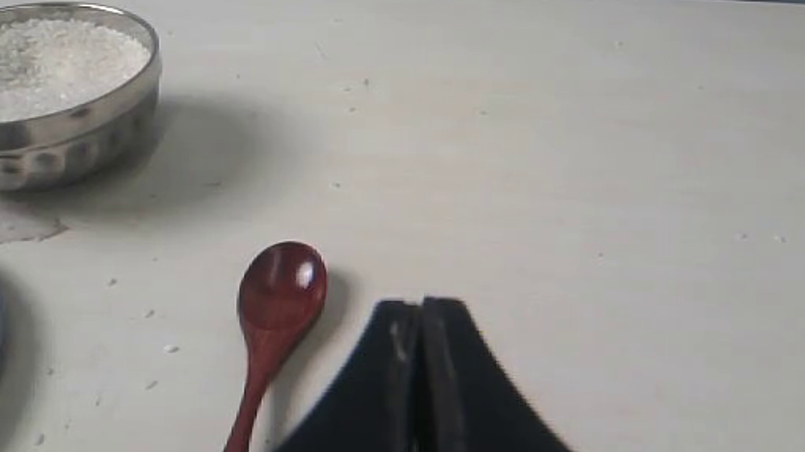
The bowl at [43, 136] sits 31.1 cm from the gripper's fingertips.
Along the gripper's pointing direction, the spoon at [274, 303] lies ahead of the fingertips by 19.8 cm.
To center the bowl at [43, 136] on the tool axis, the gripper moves 17.8 cm left and 5.3 cm down.
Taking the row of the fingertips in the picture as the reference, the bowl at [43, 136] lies above it.
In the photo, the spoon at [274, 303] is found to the left of the gripper.
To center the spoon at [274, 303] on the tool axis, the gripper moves 6.4 cm left and 11.3 cm down.
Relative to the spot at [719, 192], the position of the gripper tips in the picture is lower.
